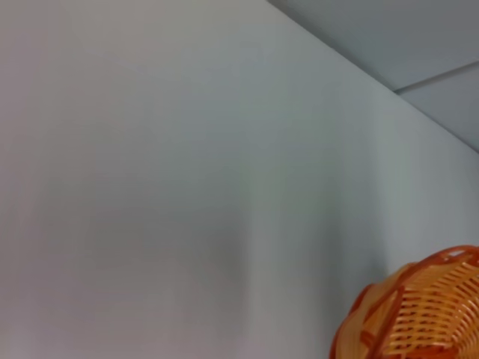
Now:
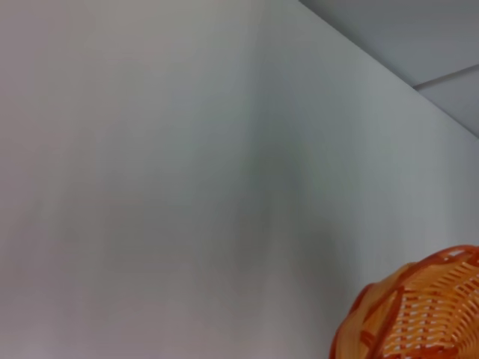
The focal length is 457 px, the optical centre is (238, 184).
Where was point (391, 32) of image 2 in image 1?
[372, 39]
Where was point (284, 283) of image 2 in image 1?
[270, 291]
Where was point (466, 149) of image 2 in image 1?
[450, 152]
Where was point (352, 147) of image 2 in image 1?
[336, 153]
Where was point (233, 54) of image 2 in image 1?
[214, 64]
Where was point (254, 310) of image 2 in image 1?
[239, 319]
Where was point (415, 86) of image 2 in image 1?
[396, 90]
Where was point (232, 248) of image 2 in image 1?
[217, 258]
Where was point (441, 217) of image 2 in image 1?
[426, 219]
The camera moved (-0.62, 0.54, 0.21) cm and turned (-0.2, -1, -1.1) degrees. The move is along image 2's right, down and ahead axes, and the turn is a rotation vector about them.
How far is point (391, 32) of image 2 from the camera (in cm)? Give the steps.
Match in image 1: (372, 39)
Lens distortion: small
Without the rotation = (372, 39) rotated by (0.2, 1, 1.1) degrees = (384, 39)
Shift in x = 384 − 391 = -7 px, too small to triangulate
Estimated depth ≈ 43.9 cm
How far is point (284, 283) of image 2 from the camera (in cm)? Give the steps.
Match in image 1: (270, 291)
Lens distortion: small
Without the rotation = (270, 291) rotated by (0.2, 1, 1.1) degrees = (276, 290)
Shift in x = 276 − 284 = -8 px, too small to triangulate
Estimated depth ≈ 35.0 cm
